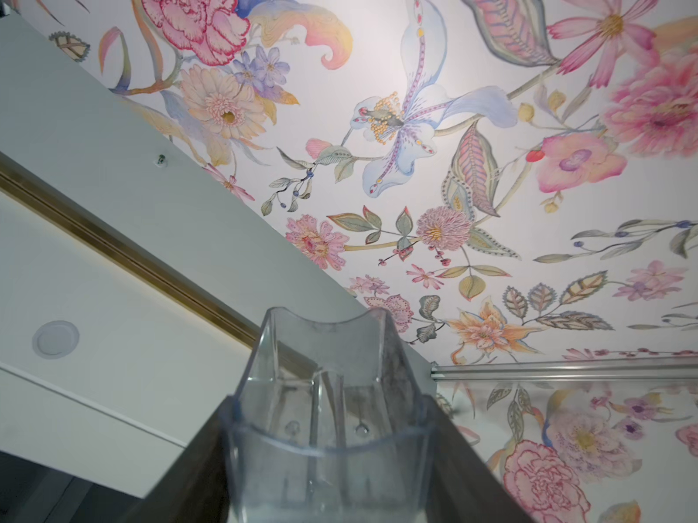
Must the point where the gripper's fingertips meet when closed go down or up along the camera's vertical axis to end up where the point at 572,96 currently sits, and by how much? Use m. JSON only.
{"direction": "up", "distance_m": 0.216}

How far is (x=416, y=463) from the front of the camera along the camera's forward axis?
8.6 centimetres

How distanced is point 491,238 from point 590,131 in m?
0.192

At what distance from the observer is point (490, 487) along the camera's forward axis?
65 mm

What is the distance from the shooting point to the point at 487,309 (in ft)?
2.191

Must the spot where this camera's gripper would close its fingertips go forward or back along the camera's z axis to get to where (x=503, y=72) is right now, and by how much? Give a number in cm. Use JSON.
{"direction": "forward", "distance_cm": 23.6}

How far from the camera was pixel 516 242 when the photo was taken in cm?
50.4

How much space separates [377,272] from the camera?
67.2cm

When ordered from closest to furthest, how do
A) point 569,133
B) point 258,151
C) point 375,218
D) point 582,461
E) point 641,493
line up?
point 569,133
point 258,151
point 375,218
point 641,493
point 582,461

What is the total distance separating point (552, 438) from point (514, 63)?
0.739m

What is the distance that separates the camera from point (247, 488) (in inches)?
2.95

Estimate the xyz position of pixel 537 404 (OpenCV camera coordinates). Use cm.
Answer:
(45.4, 32.3, 76.5)

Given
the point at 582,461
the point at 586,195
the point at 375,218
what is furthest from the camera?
the point at 582,461

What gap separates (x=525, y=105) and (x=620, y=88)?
0.081 meters

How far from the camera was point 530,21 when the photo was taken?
0.968 ft

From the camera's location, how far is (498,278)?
0.582m

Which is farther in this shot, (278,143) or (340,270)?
(340,270)

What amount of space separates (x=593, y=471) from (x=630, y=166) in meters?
0.581

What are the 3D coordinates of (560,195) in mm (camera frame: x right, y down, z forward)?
(288, -85, 423)

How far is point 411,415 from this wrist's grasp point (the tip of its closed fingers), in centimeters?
2.8

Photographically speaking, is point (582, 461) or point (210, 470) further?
point (582, 461)

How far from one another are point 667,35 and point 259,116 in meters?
0.460

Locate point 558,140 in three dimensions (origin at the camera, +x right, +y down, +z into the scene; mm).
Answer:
(252, -138, 371)

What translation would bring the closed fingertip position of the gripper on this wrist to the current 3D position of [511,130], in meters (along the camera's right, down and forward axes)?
(0.208, -0.200, 0.279)

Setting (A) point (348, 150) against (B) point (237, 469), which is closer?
(B) point (237, 469)

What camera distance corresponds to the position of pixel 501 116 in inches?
14.41

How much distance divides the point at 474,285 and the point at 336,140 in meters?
0.391
